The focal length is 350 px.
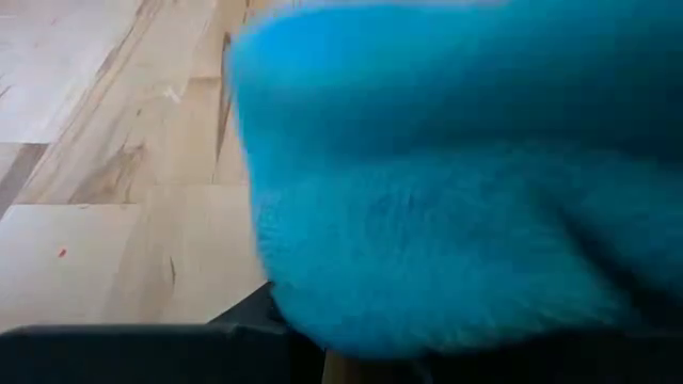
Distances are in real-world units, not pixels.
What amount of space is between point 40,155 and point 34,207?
26mm

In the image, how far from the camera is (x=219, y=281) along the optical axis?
10.7 centimetres

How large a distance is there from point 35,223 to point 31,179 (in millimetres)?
21

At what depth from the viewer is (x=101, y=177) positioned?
12.9 centimetres

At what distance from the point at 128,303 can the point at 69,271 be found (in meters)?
0.024

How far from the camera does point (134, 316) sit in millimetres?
100

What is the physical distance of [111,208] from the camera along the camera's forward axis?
0.397 feet

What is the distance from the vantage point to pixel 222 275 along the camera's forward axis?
0.356 feet

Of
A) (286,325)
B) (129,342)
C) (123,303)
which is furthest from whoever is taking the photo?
(123,303)

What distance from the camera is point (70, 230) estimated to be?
11.5 cm

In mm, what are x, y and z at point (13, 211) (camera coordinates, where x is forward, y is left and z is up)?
(117, 114, -5)

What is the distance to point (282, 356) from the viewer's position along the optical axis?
0.049 meters

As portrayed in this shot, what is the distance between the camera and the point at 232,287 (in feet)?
0.349

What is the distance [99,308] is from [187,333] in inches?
3.50

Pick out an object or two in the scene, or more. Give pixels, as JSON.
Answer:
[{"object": "cloth", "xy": [448, 182]}]

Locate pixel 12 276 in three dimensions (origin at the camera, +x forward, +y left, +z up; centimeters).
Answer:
(10.4, 10.1, -2.5)

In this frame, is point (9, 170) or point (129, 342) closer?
point (129, 342)
